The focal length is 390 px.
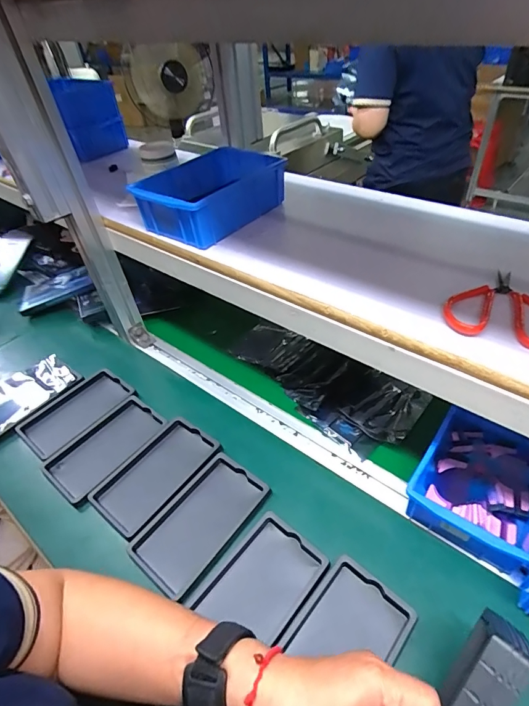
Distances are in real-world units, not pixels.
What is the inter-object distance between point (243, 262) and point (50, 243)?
28.48 inches

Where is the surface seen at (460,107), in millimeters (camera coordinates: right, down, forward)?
(544, -678, 1061)

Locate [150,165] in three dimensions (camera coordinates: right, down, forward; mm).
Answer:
(-171, -282, 601)

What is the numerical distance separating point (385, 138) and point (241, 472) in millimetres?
1044

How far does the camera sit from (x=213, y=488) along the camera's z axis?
511 mm

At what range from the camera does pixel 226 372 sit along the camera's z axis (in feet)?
2.282

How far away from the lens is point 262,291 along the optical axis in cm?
45.9

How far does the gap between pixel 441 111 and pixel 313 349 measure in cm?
85.9

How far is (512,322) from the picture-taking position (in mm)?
352

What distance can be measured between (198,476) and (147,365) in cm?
25.0

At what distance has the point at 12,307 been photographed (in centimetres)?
85.3

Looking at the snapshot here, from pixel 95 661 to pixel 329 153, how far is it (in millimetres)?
1499

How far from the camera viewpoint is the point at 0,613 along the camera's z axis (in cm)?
27.3

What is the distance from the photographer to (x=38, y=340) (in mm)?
782

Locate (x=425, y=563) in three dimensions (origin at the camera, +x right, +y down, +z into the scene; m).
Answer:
(0.180, 0.235, 0.420)

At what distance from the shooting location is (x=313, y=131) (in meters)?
1.358

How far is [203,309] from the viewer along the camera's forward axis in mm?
788

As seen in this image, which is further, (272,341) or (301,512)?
(272,341)

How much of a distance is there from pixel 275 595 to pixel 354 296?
0.332m

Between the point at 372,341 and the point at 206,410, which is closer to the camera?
the point at 372,341

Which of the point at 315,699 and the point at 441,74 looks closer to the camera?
the point at 315,699

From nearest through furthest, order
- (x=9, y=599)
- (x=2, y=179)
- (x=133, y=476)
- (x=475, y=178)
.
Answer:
(x=9, y=599), (x=133, y=476), (x=2, y=179), (x=475, y=178)

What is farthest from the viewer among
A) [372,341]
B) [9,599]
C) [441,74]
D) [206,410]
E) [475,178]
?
[475,178]
